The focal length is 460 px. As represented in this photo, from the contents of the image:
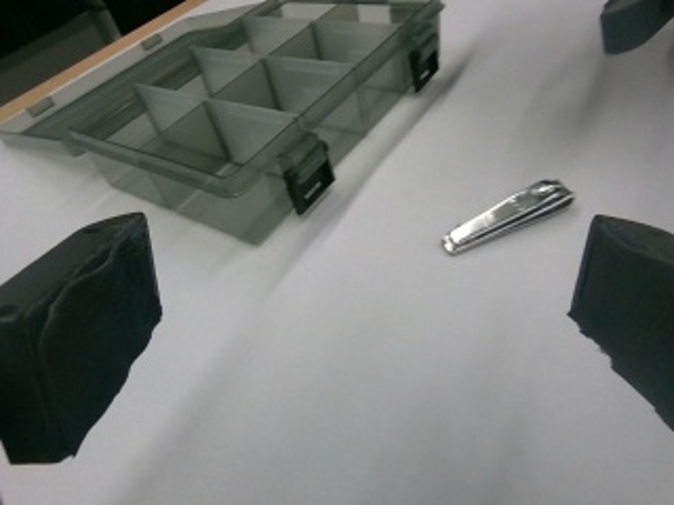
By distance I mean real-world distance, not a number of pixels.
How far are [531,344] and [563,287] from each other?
0.029 meters

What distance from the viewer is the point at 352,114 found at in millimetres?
241

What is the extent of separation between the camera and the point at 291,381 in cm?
16.3

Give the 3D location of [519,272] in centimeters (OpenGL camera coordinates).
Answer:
(7.1, -0.8, -17.8)

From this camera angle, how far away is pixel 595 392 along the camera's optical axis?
0.465ft

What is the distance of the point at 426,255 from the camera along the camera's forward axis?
0.192 meters

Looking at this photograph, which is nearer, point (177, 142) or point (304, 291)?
point (304, 291)

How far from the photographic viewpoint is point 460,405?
5.76 inches

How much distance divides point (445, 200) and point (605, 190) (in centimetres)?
6.8

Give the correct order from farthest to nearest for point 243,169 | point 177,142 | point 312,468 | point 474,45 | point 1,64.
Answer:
point 1,64, point 474,45, point 177,142, point 243,169, point 312,468

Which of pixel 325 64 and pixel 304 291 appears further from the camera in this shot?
pixel 325 64

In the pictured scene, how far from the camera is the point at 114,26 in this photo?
1672mm

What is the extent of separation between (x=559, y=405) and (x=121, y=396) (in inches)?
6.04

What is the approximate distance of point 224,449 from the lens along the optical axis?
0.491 ft

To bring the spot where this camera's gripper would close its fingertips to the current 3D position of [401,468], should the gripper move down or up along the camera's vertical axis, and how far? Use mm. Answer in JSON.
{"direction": "down", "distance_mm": 63}

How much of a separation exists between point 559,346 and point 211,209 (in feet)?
0.507

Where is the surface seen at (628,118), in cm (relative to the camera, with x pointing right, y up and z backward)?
(14.7, 6.8, -23.1)

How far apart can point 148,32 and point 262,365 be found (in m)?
0.502

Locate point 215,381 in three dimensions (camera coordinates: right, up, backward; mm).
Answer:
(-45, -48, -168)

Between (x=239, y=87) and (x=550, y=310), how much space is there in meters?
0.194

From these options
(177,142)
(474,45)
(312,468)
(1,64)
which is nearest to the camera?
(312,468)

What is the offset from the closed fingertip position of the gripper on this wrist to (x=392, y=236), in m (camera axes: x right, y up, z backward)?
(0.016, 0.009, -0.092)

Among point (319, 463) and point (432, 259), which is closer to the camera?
point (319, 463)

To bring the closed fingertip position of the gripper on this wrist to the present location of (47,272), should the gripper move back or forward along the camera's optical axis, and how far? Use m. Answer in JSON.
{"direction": "back", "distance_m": 0.041}

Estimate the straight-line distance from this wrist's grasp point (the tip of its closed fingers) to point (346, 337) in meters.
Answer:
0.067

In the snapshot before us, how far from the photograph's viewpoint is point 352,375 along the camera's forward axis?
0.526 ft

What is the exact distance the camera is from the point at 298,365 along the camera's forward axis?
167 mm
